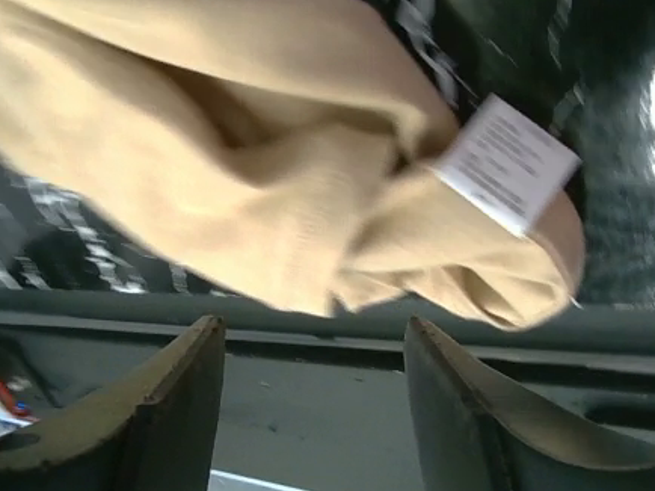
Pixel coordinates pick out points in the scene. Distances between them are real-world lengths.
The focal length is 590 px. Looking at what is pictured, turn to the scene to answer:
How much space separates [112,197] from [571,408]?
0.211 meters

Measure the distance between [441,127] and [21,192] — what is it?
0.265m

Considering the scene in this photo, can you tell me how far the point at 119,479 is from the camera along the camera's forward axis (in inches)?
2.90

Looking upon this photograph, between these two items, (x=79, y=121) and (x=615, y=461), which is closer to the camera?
(x=615, y=461)

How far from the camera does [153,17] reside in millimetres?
155

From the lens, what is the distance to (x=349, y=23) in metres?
0.170

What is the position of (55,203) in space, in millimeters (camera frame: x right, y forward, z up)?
(-155, 334, 24)

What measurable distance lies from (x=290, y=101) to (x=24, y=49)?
80 mm

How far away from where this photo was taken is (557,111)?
0.191m

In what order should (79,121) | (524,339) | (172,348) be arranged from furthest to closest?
(524,339) → (79,121) → (172,348)

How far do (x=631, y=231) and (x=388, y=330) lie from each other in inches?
4.72

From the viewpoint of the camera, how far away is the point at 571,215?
7.20 inches

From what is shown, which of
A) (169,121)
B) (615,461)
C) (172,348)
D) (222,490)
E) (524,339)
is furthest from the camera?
(222,490)

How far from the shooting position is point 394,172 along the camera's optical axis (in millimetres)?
186

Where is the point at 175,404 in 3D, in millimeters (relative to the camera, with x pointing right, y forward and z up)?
(-26, 101, -27)

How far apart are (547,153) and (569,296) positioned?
0.150 ft

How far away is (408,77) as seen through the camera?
17.8 cm

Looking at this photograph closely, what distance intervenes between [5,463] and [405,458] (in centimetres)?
29.0

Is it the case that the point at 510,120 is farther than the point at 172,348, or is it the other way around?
the point at 510,120

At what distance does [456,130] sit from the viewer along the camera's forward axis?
188 mm

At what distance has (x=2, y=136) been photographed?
0.258m

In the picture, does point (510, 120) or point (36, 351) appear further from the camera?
point (36, 351)

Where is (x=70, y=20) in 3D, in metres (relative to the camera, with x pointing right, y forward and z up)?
(-0.071, 0.163, 0.062)
